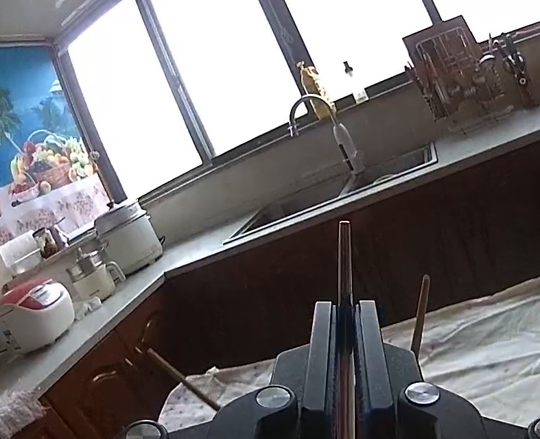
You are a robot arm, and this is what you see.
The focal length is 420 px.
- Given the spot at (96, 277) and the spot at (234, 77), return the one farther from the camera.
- The spot at (234, 77).
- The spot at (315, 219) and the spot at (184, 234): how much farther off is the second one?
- Approximately 0.93 meters.
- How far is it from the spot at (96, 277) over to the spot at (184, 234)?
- Approximately 0.70 meters.
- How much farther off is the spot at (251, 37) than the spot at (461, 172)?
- Approximately 0.86 meters.
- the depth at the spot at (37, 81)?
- Approximately 2.13 meters.
